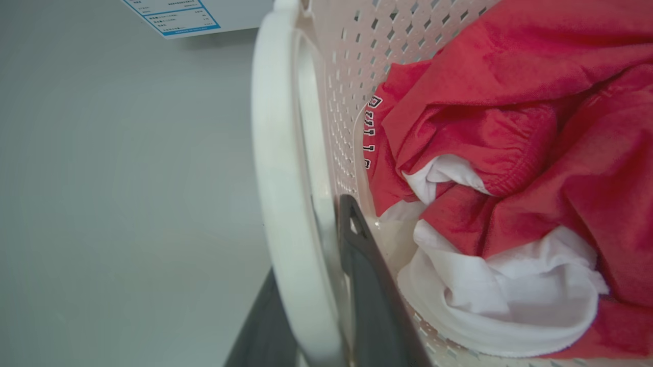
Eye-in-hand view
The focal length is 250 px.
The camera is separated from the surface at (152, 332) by 21.6 centimeters.
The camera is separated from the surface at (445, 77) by 13.4 centimeters.
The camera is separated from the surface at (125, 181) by 22.9 centimeters.
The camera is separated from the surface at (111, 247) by 22.4 centimeters.
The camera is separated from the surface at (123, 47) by 23.5 centimeters.
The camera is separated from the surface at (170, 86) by 23.6 centimeters.
